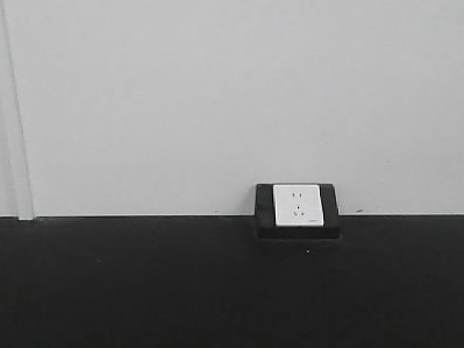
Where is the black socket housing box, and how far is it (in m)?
(283, 211), 1.026 m
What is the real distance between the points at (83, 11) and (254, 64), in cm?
29.7
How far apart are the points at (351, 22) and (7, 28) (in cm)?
57.3
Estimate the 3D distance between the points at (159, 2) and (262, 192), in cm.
38.0
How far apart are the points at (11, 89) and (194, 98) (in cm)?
31.7
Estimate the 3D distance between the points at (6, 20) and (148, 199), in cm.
39.8
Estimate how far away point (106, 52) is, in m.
0.969
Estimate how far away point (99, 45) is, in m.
0.965
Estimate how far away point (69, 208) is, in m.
1.093
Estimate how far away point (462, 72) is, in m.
1.002
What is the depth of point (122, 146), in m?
1.047
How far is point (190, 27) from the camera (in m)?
0.957
